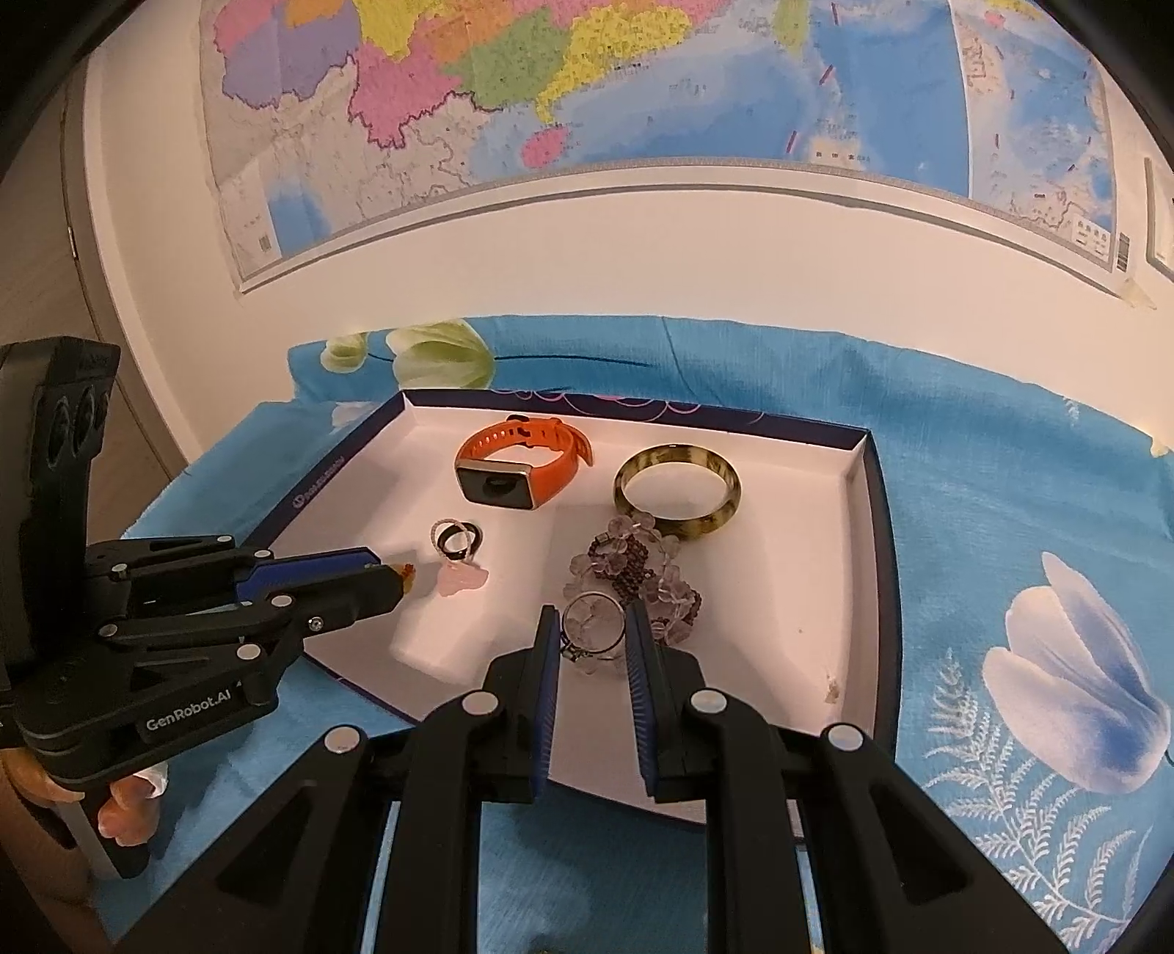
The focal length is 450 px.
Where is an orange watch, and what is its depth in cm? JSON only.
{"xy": [511, 485], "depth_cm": 21.6}
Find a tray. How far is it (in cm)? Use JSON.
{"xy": [797, 630], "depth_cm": 15.6}
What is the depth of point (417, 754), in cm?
6.3
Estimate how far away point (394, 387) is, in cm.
40.0
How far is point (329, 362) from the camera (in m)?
0.420
